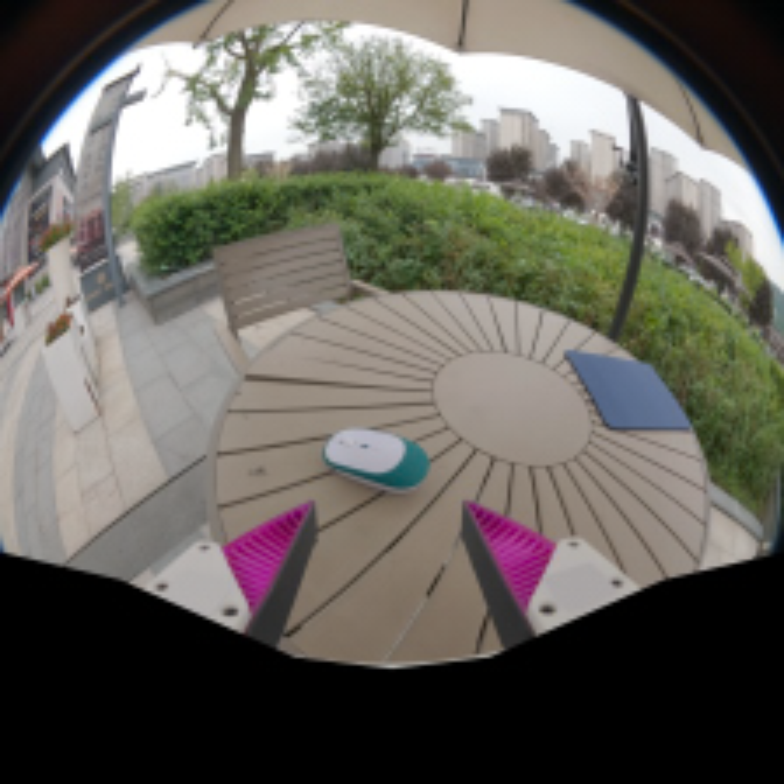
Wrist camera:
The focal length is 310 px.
Prompt: If the camera's axes are x right, y down, z forward, what are the coordinates of the mouse relative to the camera, in inches?
Response: [-0.6, 2.5, 10.9]

Prompt: Give the 3D coordinates of the green hedge relative to the camera origin, in inches, with the axis convention x right, y down, z forward.
Response: [1.5, -48.8, 85.9]

